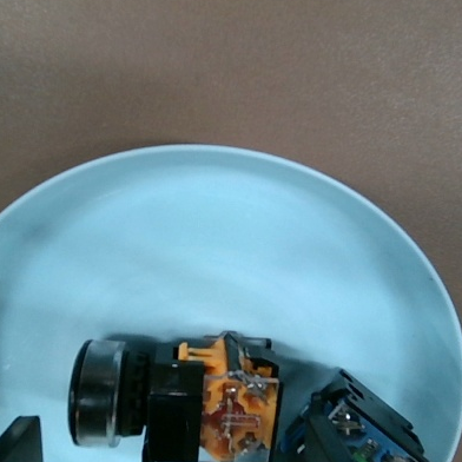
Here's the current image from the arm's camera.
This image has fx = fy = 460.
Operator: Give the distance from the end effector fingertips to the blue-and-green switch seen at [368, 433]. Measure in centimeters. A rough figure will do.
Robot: 7
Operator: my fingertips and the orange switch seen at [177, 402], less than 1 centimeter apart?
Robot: No.
